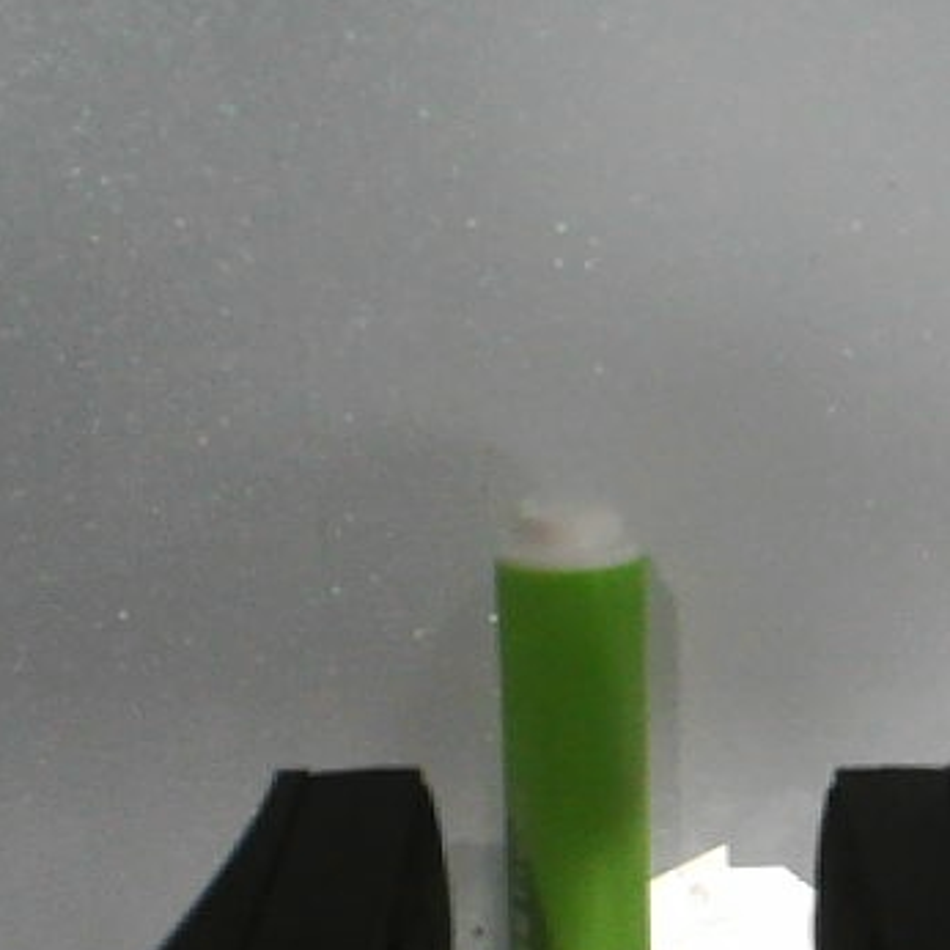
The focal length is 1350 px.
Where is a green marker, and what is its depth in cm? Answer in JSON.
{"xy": [572, 577], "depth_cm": 13.9}
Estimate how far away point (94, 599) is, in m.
0.149
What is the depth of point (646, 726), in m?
0.149
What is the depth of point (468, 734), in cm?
15.2
